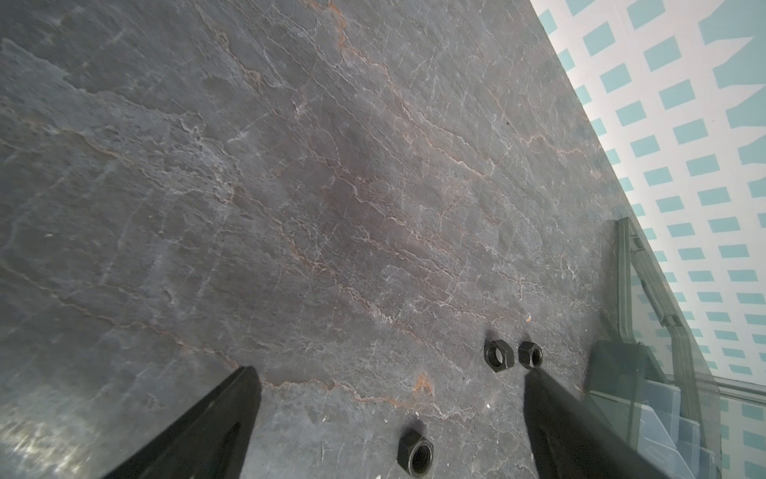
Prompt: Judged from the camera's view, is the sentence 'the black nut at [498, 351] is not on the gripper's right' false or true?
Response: False.

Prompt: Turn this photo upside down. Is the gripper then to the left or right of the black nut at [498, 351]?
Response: Right.

